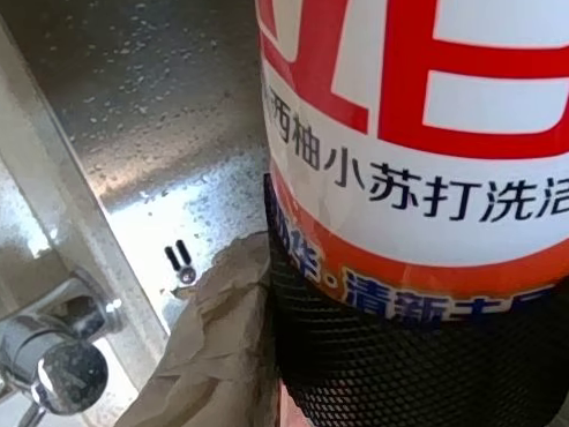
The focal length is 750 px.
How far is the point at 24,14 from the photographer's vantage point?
1.388ft

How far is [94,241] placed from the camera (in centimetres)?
46.4

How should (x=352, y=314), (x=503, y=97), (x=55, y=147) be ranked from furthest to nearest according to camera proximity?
(x=55, y=147) → (x=352, y=314) → (x=503, y=97)

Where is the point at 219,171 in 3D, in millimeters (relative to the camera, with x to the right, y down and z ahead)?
(-40, -26, 494)

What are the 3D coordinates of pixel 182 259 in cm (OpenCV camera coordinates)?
(-6.4, 3.0, 48.8)

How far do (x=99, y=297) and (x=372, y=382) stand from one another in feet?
1.362

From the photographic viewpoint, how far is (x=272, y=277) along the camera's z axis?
115 mm

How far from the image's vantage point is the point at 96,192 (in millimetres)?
456

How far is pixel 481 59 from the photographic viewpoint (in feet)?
0.236

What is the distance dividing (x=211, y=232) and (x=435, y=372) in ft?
1.322

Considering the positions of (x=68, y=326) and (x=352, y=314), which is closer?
(x=352, y=314)

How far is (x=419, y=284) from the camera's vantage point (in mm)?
91

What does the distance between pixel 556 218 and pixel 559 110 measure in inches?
0.60

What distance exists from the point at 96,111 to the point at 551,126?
0.399 metres

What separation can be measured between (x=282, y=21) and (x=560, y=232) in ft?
0.131

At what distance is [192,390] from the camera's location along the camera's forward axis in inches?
3.88

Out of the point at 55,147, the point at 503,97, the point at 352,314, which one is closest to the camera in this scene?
the point at 503,97

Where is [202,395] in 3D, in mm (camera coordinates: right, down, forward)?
(-11, 24, 98)

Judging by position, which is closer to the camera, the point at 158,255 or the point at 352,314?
the point at 352,314

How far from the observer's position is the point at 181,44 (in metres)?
0.470

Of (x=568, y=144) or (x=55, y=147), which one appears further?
(x=55, y=147)

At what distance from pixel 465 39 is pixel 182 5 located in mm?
418

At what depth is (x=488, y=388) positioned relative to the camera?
3.95 inches
